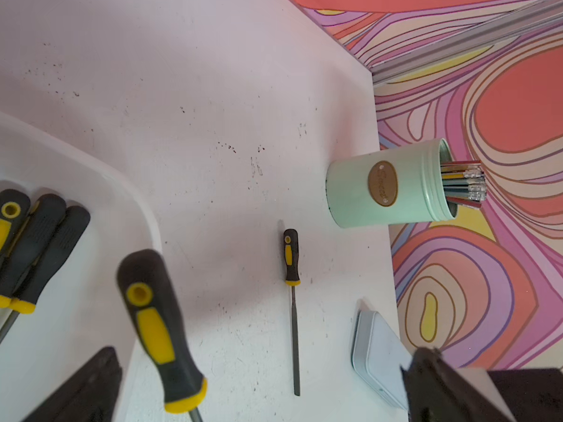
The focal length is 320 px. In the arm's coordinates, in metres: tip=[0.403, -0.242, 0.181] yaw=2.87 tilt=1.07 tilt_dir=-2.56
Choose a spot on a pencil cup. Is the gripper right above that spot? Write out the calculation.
Pencil cup: at (384, 187)
Spot straight below the gripper: (61, 321)
Offset right in the image ≈ 0.341 m
Offset up in the image ≈ 0.133 m
Image right, in the arm's axes = (cos(yaw), sin(yaw)) = (cos(2.87), sin(2.87)) = (-0.963, 0.268)
Image up, in the arm's axes = (-sin(yaw), cos(yaw)) = (-0.268, -0.963)
Move = offset right × image right + offset up × image up = 0.341 × (-0.963, 0.268) + 0.133 × (-0.268, -0.963) = (-0.364, -0.037) m
New position = tip + move = (0.403, -0.242) + (-0.364, -0.037) = (0.039, -0.279) m
Distance to move = √((-0.364)² + (-0.037)²) = 0.366 m
Lined up (within 0.02 m)? 0.366 ≥ 0.02, so no
